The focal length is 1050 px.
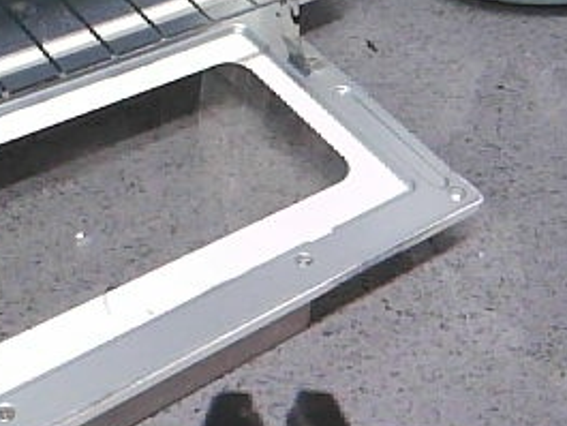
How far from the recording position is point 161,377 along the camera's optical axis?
353mm

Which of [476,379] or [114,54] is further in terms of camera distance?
[114,54]

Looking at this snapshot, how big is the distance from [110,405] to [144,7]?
0.681 ft

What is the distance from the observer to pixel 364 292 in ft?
1.41

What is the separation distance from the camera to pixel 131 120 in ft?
1.61

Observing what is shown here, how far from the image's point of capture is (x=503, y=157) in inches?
19.55

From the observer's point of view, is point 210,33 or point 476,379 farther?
point 210,33

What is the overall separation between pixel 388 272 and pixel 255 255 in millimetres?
71

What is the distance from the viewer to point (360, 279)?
1.420 feet

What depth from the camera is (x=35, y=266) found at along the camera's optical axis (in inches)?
16.57

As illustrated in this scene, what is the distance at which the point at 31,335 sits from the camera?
1.165ft

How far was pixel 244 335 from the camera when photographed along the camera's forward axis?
0.37 meters

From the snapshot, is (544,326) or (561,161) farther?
(561,161)

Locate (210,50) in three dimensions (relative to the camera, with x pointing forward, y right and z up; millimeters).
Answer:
(472, -33, 73)

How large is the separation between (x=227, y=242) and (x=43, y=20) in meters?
0.15

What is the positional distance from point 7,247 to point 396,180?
160mm

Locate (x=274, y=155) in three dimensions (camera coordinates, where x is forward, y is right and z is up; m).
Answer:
(0.482, -0.004, 0.027)

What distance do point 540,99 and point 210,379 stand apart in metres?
0.24

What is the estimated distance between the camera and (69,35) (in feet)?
1.48

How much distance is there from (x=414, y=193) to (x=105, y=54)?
0.15 m

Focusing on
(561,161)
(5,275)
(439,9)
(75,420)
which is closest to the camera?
(75,420)

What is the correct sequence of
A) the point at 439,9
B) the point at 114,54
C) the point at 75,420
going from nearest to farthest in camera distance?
1. the point at 75,420
2. the point at 114,54
3. the point at 439,9

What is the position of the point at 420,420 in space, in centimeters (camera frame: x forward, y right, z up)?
(38.6, 5.0, -7.5)
